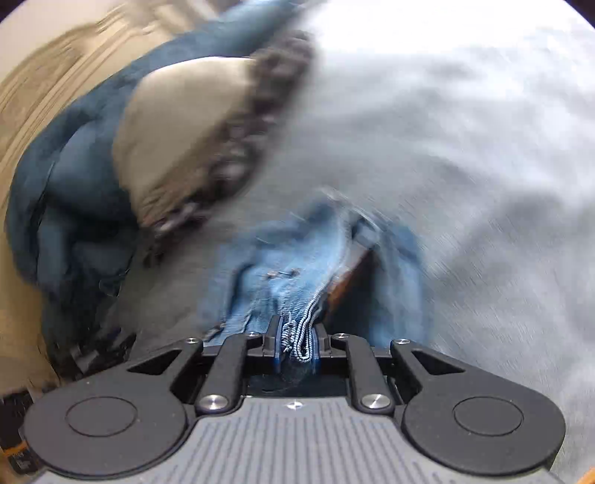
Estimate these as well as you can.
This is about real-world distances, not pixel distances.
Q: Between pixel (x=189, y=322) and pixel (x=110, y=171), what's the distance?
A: 44.3 cm
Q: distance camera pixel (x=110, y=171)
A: 53.2 cm
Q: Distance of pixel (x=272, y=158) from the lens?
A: 43.4 cm
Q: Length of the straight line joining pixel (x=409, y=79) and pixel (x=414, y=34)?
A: 17.8 cm
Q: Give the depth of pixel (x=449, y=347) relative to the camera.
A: 18.8 cm
